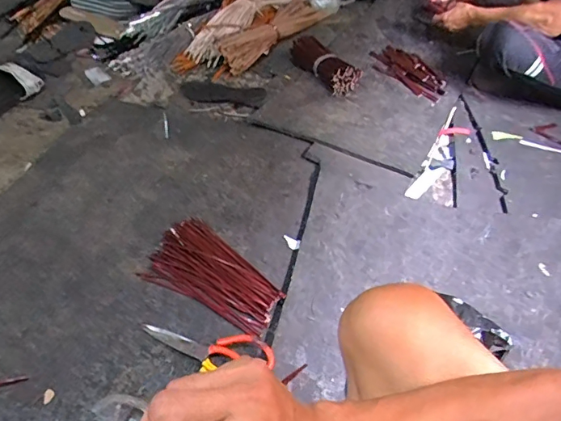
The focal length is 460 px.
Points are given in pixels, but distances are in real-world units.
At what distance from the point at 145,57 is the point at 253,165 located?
2.055 ft

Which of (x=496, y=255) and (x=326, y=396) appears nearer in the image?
(x=326, y=396)

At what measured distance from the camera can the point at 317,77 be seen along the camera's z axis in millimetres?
1305

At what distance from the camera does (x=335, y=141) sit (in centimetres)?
111.0

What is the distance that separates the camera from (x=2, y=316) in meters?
0.796

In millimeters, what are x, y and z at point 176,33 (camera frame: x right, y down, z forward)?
(-347, -591, 1522)

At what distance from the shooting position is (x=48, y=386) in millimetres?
727

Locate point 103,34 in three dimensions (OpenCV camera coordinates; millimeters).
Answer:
(-603, -602, 1557)

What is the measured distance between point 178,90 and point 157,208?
49.5cm

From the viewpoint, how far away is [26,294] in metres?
0.828

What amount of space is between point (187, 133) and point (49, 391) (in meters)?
0.667

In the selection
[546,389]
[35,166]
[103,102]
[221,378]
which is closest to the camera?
[221,378]

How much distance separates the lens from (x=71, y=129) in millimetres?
1161

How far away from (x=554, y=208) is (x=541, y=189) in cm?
6.2

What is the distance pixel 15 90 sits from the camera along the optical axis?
126.9 centimetres

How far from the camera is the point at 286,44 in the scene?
144.0 cm

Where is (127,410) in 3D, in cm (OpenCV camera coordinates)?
(-23.5, 30.8, 70.3)

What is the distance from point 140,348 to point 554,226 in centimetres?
84.7

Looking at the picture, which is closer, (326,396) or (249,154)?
(326,396)

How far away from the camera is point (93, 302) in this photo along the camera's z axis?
83.4cm

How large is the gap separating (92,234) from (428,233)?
2.281 feet

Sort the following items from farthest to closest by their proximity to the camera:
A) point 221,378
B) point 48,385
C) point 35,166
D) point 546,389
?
point 35,166 > point 48,385 > point 546,389 > point 221,378
